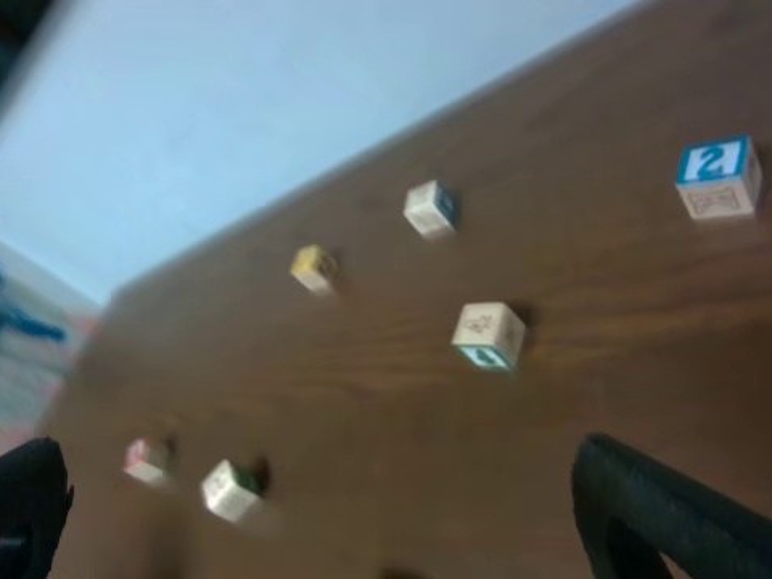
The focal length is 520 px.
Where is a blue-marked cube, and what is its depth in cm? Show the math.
Pixel: (430, 209)
Edges: (412, 189), (448, 230)
Size in pixels = sqrt((448 - 412)**2 + (230 - 189)**2) = 55 px
Actual size ~ 4.8 cm
Depth = focal length * actual size / size in pixels = 520 * 4.8 / 55 = 45.4 cm
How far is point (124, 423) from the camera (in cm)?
68.1
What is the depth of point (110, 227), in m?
0.972
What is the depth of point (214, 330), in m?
0.656
